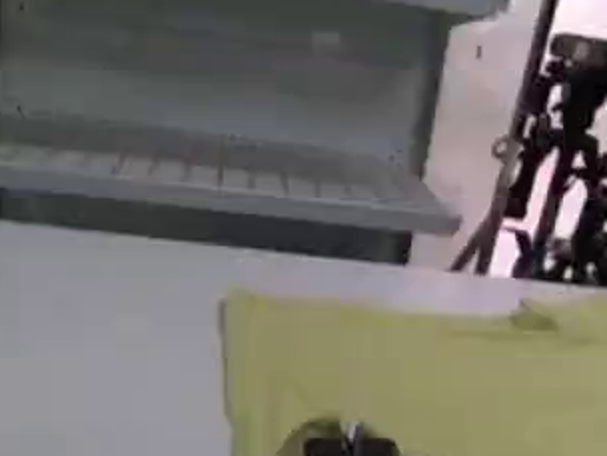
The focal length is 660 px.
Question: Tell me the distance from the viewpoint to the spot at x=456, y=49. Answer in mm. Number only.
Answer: 1358

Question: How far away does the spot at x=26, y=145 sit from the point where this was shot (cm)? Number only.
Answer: 118.5

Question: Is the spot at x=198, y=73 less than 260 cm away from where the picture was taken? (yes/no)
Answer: yes

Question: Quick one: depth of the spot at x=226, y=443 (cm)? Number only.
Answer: 36.8

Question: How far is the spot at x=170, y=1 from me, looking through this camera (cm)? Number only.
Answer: 134.7

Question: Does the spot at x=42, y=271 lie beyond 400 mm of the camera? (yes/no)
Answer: yes

